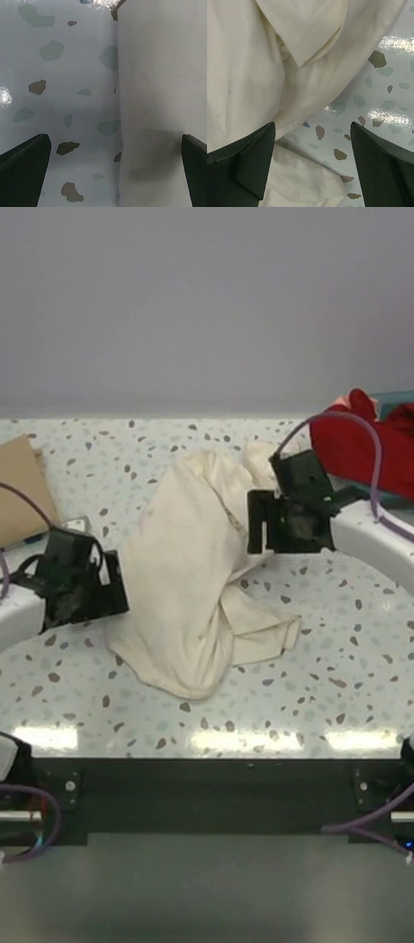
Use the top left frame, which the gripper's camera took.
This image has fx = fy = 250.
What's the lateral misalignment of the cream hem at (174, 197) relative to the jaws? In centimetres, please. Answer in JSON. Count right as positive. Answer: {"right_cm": 4.1}
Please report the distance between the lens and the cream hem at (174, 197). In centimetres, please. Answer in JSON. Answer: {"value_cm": 17.2}
